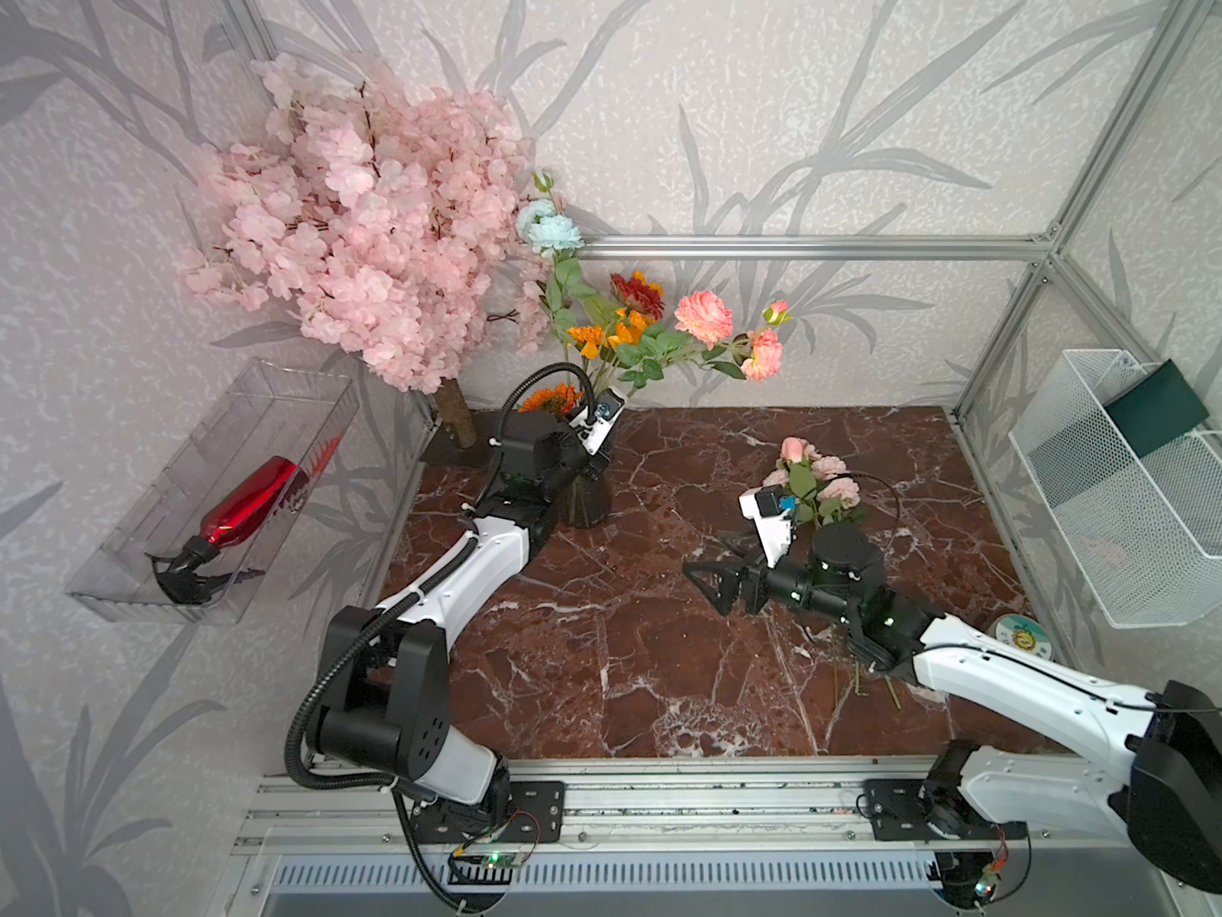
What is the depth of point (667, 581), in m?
0.973
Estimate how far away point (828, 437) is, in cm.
119.5
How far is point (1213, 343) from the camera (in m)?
0.709
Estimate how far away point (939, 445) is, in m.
1.185
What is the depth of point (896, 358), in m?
1.183
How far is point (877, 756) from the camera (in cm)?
80.9
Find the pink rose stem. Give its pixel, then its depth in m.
(793, 448), 1.047 m
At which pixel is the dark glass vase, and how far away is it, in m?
(585, 503), 1.007 m
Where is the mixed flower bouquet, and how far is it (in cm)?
(622, 336), 80.8 cm
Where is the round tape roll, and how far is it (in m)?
(1020, 631), 0.828 m
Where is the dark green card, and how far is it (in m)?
(1161, 407), 0.733 m
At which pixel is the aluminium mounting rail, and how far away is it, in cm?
(787, 807), 76.6 cm
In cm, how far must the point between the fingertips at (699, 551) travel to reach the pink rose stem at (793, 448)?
39.5
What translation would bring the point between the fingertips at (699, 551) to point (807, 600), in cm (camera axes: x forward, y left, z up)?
-8.8, -12.0, -4.2
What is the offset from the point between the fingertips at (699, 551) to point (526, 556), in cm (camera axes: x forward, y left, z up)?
-10.2, 19.8, 1.1
